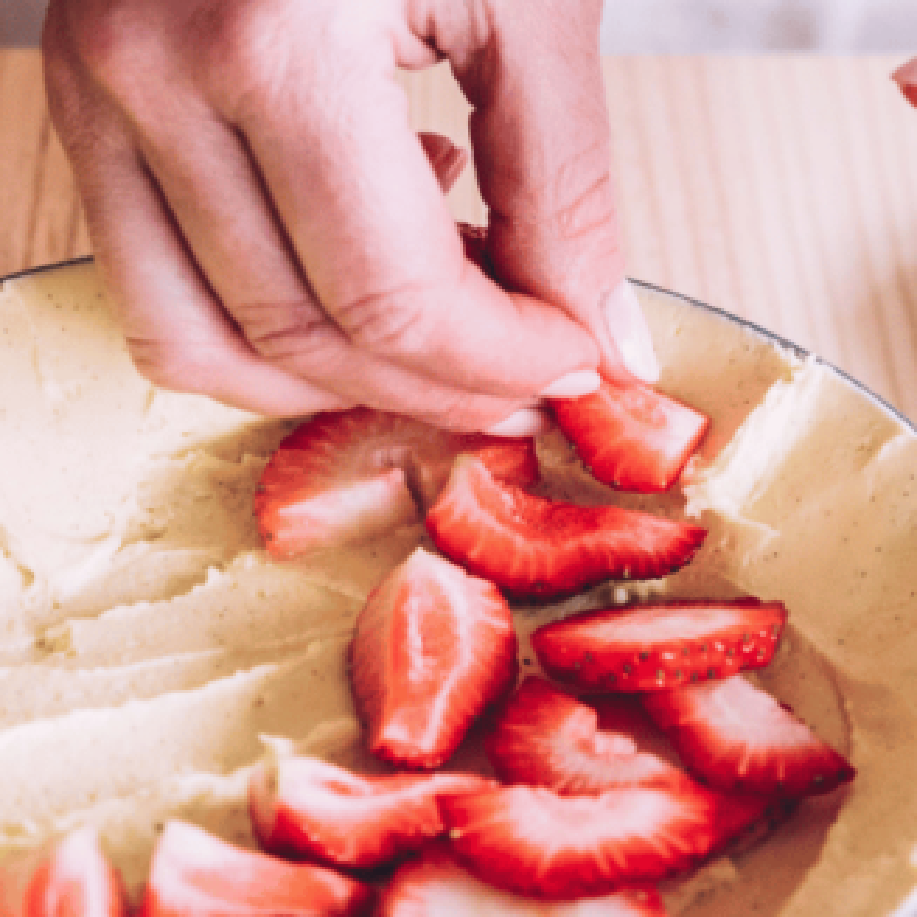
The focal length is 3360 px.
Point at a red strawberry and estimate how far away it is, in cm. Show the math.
Position in the image: (590, 837)
Edges: (450, 842), (755, 823)
Span in pixels = sqrt((755 - 450)**2 + (842 - 823)**2) = 306 px
Real span ~ 3.9 cm
Distance from the camera = focal length * real span / span in pixels = 3360 * 3.9 / 306 = 42.8 cm
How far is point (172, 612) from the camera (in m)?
0.483
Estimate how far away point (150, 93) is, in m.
0.427
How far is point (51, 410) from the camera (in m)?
0.501
